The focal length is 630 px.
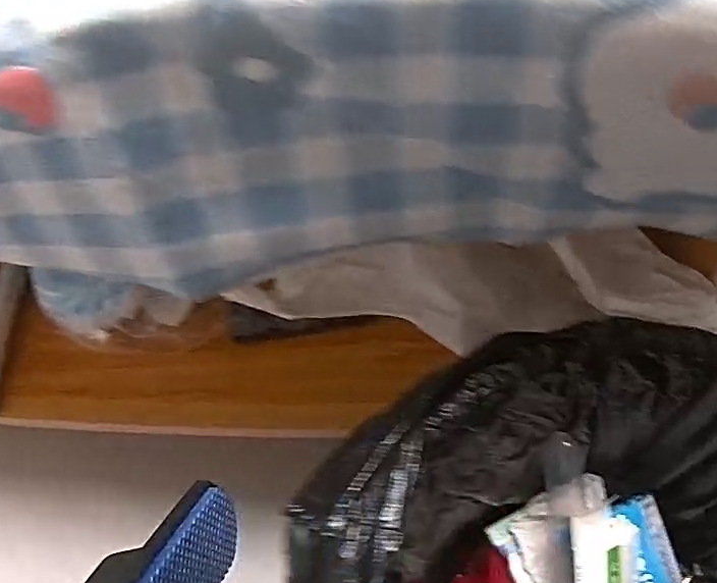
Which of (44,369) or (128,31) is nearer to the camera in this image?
(128,31)

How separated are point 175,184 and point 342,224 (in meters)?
0.052

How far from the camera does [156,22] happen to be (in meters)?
0.129

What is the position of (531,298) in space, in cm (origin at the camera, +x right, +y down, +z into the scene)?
(8.9, 0.3, 31.7)

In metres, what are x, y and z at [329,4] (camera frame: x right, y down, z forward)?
(-0.008, -0.061, 0.125)

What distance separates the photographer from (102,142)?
0.155 metres

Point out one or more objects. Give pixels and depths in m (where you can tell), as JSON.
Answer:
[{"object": "red mesh net", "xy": [478, 581]}, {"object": "black bag", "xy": [386, 443], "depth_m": 0.253}, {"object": "wooden shelf", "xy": [132, 382], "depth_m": 0.405}]

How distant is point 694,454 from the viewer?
32.9 centimetres

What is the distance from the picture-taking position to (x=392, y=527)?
0.242 meters

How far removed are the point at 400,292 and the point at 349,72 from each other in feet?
0.674

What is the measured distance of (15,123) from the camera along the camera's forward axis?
5.82 inches

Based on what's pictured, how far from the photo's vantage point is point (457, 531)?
38.6 cm

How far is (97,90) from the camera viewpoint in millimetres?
142

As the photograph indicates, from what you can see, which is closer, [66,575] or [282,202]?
[282,202]

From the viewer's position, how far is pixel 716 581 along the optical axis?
13.30 inches

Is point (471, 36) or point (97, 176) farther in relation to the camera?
point (97, 176)

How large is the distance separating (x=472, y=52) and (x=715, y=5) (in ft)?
0.189

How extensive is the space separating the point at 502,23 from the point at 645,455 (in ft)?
1.031
